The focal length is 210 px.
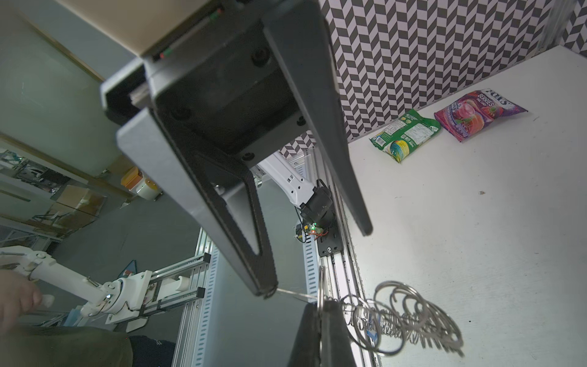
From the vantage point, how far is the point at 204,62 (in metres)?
0.08

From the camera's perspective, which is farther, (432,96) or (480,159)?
(432,96)

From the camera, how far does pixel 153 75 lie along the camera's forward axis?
0.263 ft

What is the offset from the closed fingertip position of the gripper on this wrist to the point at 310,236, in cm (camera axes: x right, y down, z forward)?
(0.1, 6.9, 49.6)

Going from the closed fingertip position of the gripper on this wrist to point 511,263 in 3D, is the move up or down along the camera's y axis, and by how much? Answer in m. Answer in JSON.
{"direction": "down", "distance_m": 0.073}

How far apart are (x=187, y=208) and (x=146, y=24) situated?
0.07 metres

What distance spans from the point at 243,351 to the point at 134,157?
0.60 metres

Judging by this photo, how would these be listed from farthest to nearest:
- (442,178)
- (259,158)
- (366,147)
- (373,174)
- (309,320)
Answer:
(366,147), (373,174), (442,178), (259,158), (309,320)

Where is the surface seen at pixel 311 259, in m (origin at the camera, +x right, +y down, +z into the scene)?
(0.004, 0.171, 0.557)

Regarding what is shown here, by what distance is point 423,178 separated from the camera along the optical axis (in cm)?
53.9

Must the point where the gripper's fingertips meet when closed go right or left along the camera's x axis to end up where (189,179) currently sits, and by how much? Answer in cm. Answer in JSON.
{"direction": "left", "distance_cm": 4.6}

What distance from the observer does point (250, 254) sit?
0.280ft

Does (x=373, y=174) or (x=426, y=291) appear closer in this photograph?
(x=426, y=291)

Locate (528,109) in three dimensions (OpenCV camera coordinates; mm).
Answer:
(546, -196, 513)

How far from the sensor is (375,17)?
47.4 centimetres

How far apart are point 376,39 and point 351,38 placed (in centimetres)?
6.4

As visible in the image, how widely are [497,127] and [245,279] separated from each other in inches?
27.37

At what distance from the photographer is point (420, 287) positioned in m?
0.43

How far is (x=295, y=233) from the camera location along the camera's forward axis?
61.9cm

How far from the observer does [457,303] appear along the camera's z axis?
0.39 m

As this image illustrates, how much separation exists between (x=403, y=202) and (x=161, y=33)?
0.55 metres

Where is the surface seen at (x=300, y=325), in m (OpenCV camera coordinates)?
(-0.004, 0.047, 0.077)

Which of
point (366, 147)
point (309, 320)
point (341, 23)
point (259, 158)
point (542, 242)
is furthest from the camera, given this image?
point (366, 147)

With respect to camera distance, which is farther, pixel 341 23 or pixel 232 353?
pixel 232 353

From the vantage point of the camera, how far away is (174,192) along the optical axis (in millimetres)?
78

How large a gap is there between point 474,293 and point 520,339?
0.261 feet

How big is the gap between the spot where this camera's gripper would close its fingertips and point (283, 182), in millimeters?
390
